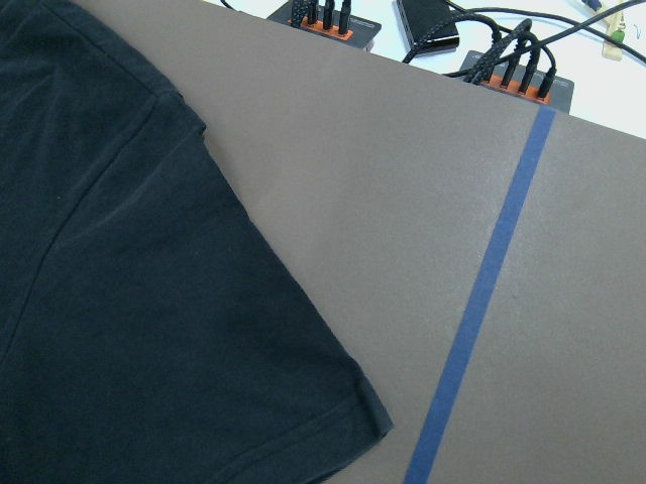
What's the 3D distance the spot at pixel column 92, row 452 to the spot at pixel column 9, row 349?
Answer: 0.070 m
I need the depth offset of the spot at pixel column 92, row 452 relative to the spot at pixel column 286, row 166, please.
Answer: -0.056 m
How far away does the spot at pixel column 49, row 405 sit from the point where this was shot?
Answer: 0.228 m
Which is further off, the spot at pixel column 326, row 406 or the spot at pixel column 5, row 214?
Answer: The spot at pixel column 5, row 214
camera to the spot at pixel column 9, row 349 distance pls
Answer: 0.237 m
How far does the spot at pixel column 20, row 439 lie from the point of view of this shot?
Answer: 0.221 m
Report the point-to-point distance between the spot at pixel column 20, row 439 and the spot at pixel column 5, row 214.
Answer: 0.124 m
